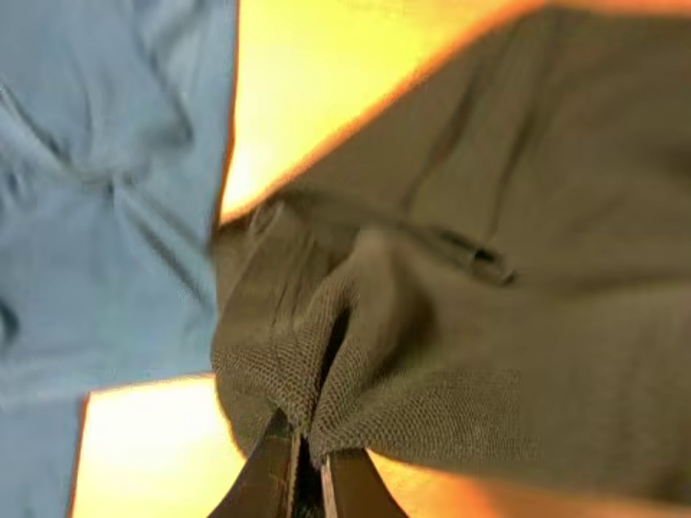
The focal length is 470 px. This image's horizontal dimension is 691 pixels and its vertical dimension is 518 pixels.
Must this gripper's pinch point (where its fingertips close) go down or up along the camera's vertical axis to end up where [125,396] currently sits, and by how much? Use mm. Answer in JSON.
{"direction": "down", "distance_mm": 54}

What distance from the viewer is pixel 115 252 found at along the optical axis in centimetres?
29.5

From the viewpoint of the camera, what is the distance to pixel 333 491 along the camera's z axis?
0.061 metres

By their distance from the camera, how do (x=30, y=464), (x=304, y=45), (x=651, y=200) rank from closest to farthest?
(x=30, y=464) → (x=651, y=200) → (x=304, y=45)

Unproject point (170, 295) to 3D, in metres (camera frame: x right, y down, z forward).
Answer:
(-0.109, 0.023, 0.283)

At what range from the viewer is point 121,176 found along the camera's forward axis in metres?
0.292

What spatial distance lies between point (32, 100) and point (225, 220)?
15.2 cm

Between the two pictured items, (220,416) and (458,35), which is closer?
(220,416)

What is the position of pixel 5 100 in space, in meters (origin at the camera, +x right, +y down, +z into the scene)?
(-0.222, -0.104, 0.287)

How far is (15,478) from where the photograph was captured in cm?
27.3

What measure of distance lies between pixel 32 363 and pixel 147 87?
192 mm

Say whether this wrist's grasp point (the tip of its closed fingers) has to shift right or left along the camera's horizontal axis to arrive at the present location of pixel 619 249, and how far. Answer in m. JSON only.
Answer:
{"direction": "right", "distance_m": 0.181}

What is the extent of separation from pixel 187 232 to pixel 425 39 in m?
0.216

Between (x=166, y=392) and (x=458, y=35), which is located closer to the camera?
(x=166, y=392)

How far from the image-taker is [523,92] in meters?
0.322

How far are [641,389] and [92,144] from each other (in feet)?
1.220

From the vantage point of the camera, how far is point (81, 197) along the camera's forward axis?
0.295 metres

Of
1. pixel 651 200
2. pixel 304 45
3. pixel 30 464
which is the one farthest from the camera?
pixel 304 45

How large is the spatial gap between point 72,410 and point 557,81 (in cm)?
38.6

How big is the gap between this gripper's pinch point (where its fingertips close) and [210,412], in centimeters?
22.1

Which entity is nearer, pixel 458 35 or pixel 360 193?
pixel 360 193

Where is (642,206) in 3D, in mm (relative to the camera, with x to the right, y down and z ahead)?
(190, -34, 310)

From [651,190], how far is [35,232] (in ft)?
1.309

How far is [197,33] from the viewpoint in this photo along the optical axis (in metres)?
0.324

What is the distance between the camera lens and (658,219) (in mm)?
309

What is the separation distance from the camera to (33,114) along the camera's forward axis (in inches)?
11.53

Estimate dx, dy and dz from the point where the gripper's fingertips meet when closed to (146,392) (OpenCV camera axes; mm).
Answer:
(-121, 52, 196)
